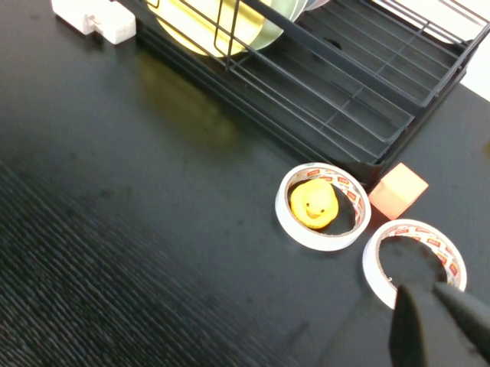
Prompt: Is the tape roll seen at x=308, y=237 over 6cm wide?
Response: yep

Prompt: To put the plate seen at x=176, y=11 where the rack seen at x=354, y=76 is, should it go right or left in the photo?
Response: right

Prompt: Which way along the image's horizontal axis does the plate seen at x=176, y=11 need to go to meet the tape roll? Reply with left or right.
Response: right

